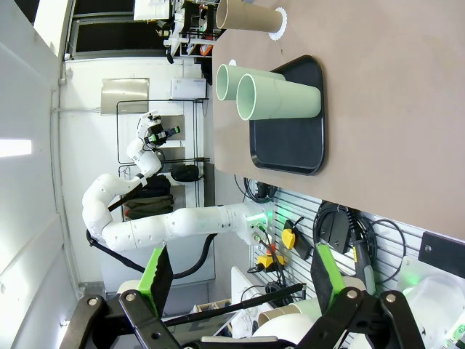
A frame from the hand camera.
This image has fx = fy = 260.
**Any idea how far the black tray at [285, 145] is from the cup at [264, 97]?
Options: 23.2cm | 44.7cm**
23.2cm

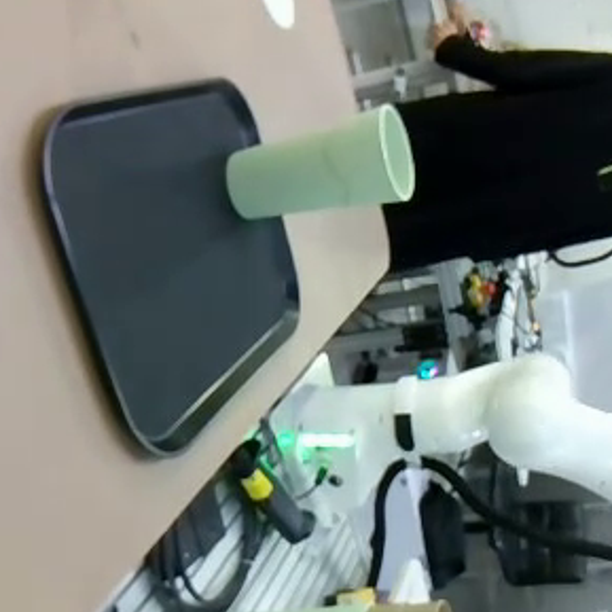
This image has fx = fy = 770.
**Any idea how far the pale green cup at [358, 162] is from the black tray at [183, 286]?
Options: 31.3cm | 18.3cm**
18.3cm

